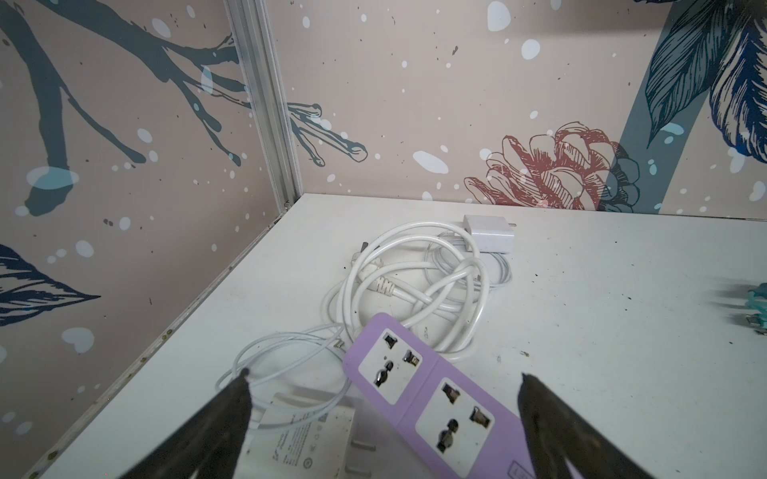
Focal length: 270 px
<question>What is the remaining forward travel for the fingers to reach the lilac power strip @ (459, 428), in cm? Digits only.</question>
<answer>2.8</answer>
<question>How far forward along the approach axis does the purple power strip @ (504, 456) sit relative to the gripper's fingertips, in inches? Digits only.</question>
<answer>0.6</answer>
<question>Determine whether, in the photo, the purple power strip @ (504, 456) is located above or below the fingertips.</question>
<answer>below</answer>
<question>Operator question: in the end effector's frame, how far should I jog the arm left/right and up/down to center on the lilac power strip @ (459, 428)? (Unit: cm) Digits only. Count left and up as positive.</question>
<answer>(-4.4, -7.4)</answer>
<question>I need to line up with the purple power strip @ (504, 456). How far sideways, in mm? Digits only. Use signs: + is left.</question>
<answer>-66</answer>
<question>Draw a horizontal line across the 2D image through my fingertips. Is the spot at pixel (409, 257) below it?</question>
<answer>no</answer>
